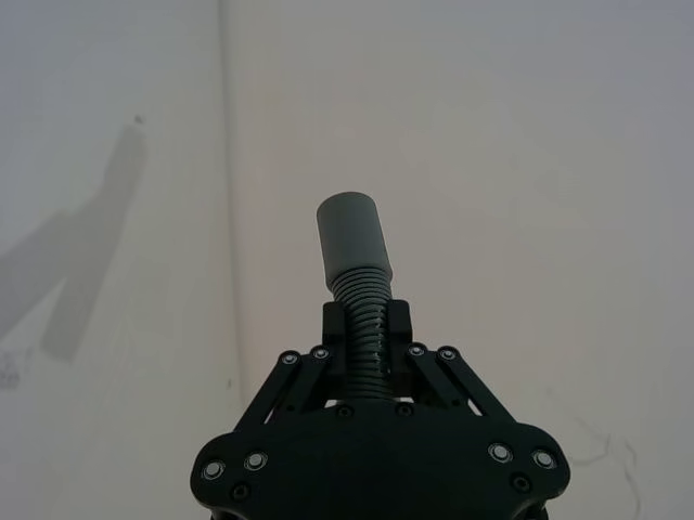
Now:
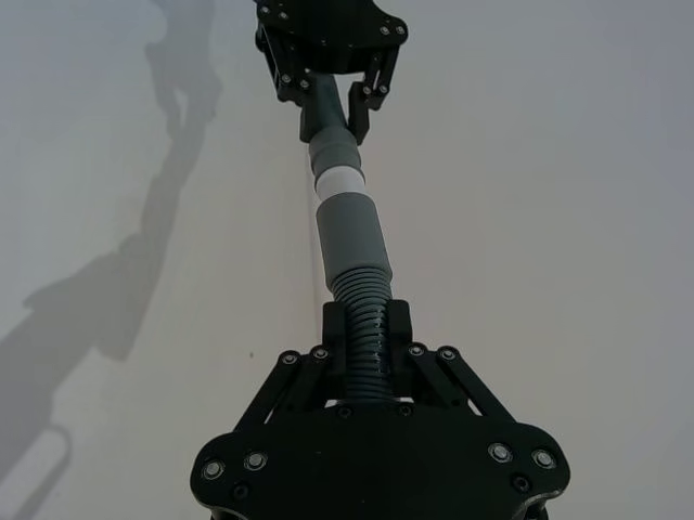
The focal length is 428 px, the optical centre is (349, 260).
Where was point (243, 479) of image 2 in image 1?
on the gripper
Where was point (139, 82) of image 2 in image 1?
out of view
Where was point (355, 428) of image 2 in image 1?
on the gripper
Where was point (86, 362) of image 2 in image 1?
out of view
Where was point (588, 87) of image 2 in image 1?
out of view
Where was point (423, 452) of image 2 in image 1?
on the gripper
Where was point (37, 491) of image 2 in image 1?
out of view
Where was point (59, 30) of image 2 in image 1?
out of view
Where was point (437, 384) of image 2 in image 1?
on the gripper
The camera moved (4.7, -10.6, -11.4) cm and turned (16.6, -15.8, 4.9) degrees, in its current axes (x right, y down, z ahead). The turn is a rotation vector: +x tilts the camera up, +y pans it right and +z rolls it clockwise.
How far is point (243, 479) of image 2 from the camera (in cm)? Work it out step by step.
In image 1: it moves with the camera, so can't triangulate
Estimated depth ≈ 9.5 cm
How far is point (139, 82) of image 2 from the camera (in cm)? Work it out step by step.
In image 1: out of view, so can't triangulate
Estimated depth ≈ 34.9 cm
